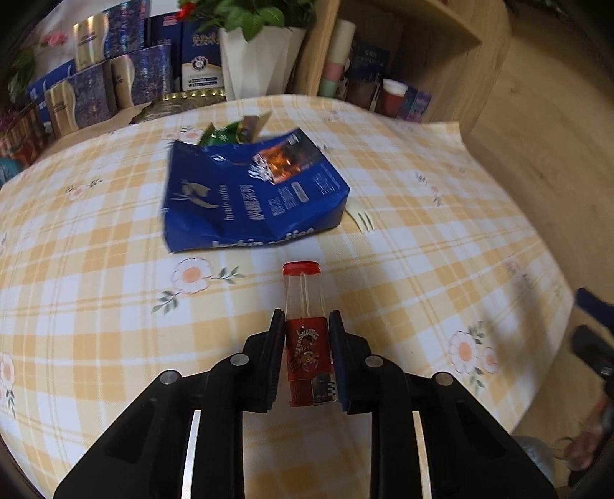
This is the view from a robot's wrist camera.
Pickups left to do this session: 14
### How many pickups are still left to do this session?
14 pickups

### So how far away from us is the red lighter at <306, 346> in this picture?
~0.110 meters.

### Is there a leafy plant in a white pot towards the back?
Yes, a leafy green plant stands in a white pot at the back.

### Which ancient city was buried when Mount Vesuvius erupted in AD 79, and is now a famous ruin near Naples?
Pompeii

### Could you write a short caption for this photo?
A gripper closes in on a small red item on a checked tablecloth.

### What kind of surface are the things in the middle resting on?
A table with a yellow-and-white checked floral cloth

